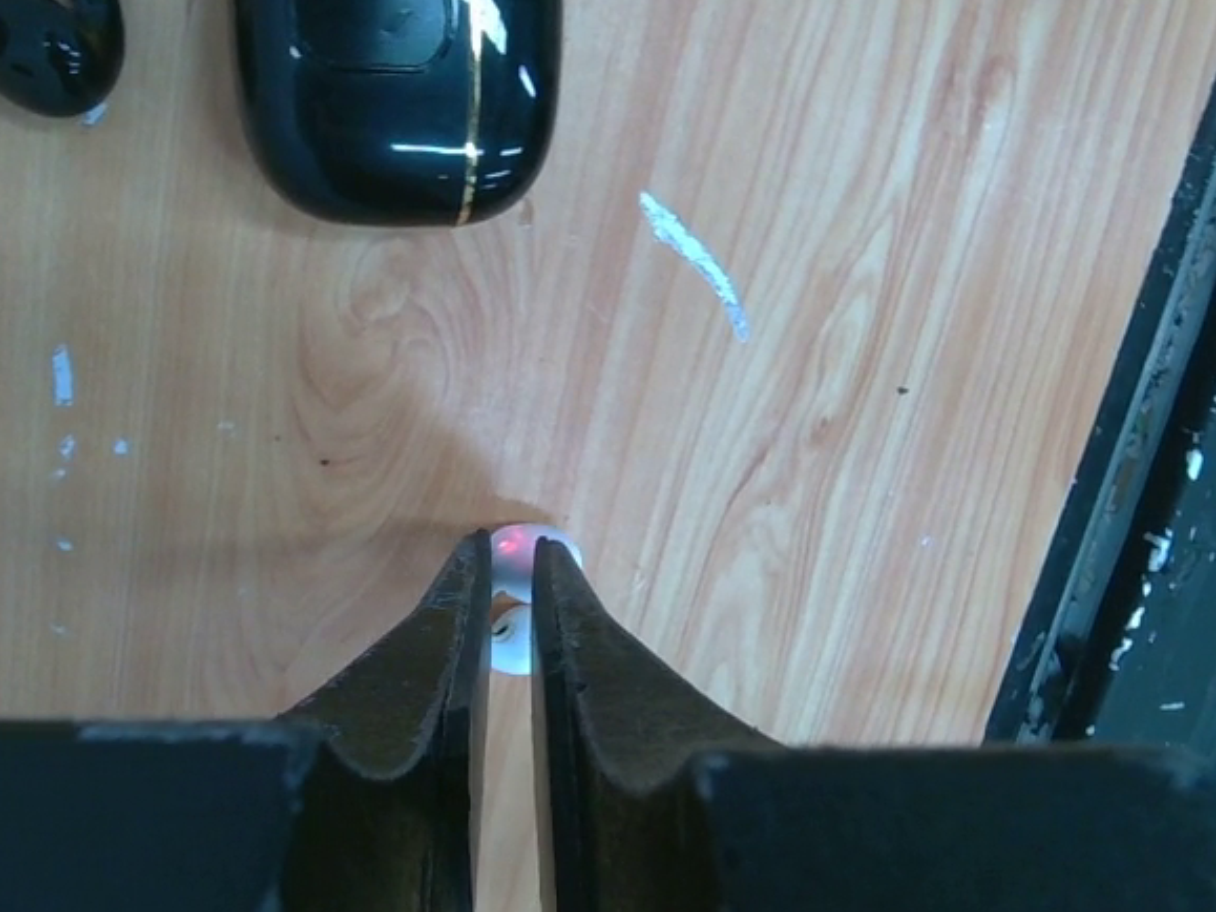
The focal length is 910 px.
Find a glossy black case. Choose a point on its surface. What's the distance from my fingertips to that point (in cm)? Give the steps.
Where the fingertips would meet: at (513, 556), depth ≈ 14.9 cm
Glossy black case: at (397, 32), depth ≈ 11.6 cm
Forward = object depth - fingertip depth = 11.6 - 14.9 = -3.3 cm
Right of the fingertips ≈ -1.4 cm
Down from the fingertips ≈ -7.1 cm
Straight-line distance = √(forward² + right² + down²) = √((-3.3)² + (-1.4)² + (-7.1)²) = 8.0 cm
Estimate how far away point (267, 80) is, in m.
0.116
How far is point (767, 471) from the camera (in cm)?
18.1
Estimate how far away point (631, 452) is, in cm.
17.0
